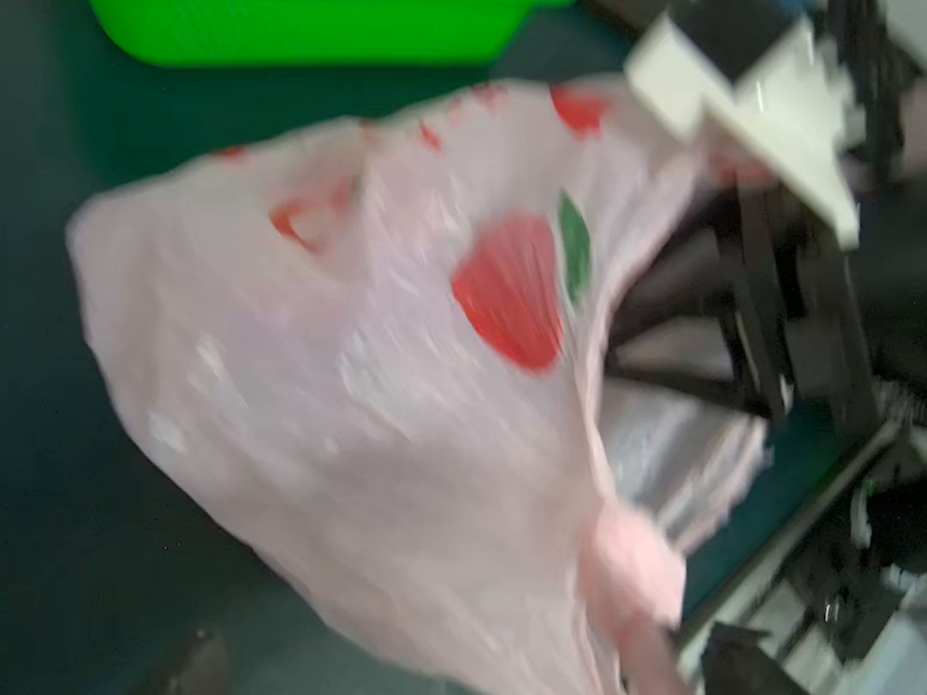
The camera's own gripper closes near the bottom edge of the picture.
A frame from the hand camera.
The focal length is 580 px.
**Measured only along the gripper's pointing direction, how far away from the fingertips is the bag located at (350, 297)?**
Approx. 10.6 cm.

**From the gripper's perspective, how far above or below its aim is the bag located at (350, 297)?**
Move 1.9 cm up.

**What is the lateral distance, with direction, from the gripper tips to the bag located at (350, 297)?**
3.7 cm to the left, roughly.

